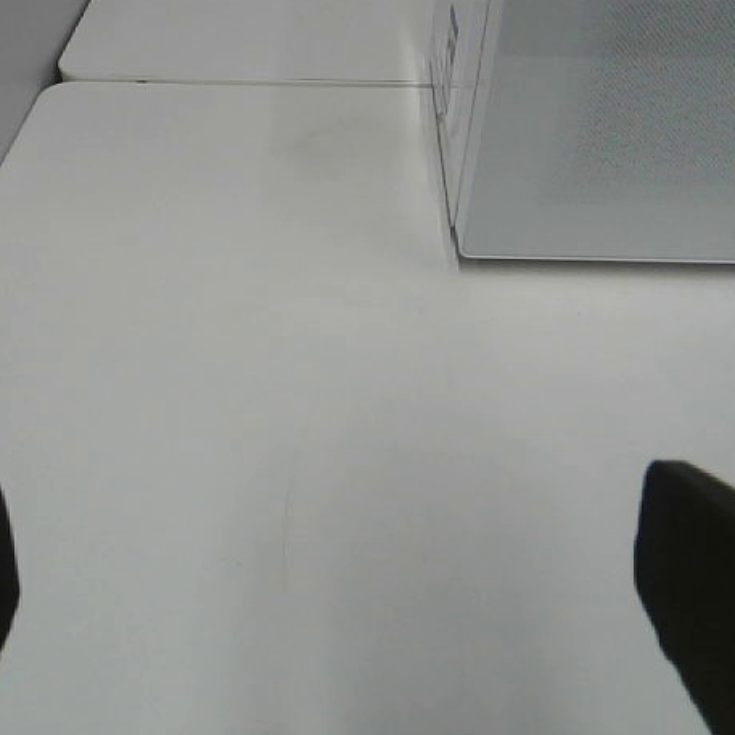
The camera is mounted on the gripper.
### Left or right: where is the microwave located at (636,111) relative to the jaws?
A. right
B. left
A

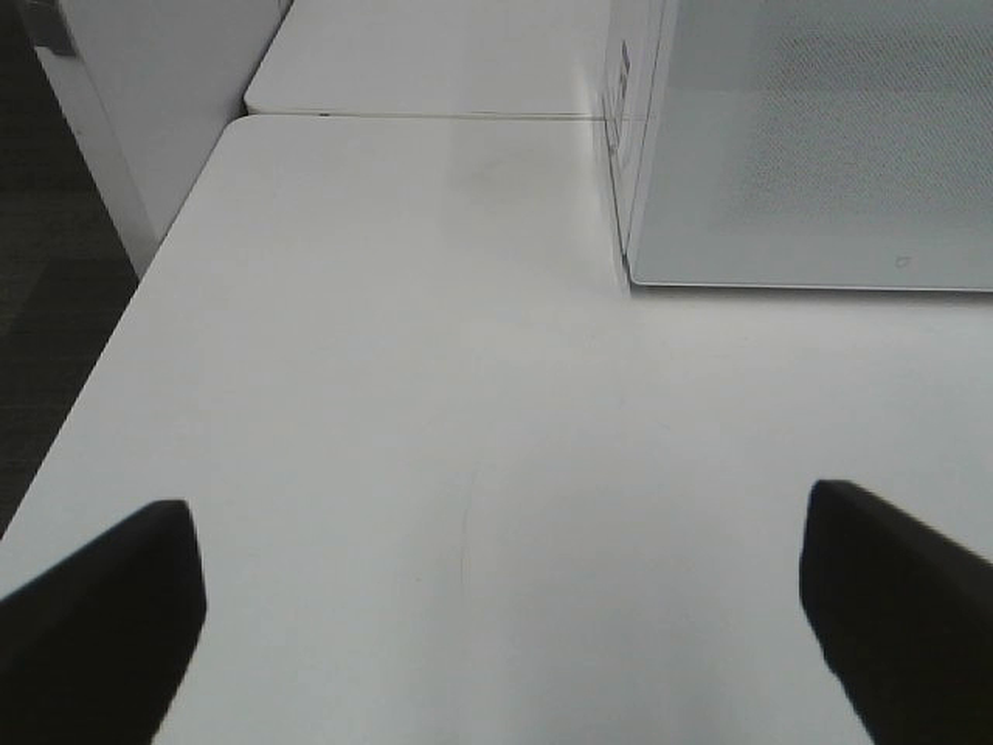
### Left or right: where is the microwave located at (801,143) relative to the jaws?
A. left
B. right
B

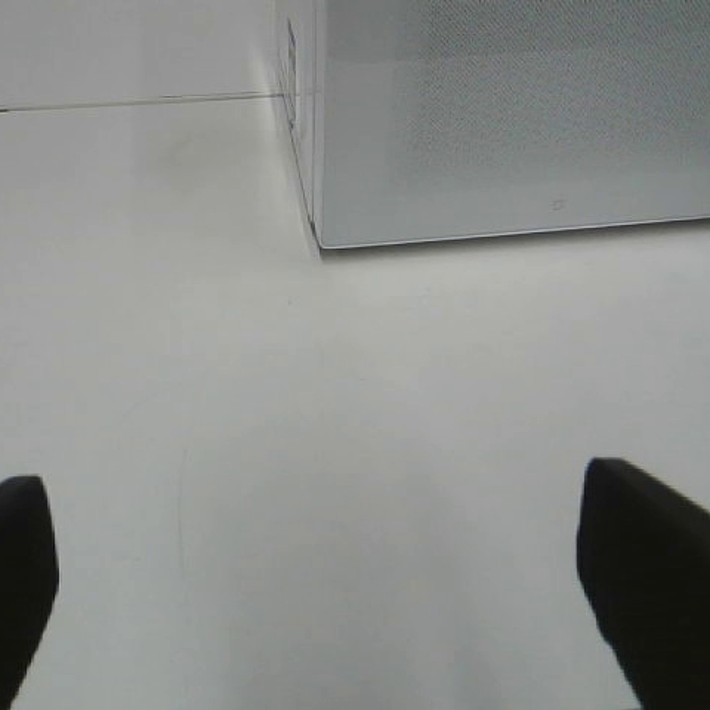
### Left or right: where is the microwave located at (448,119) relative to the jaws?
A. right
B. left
A

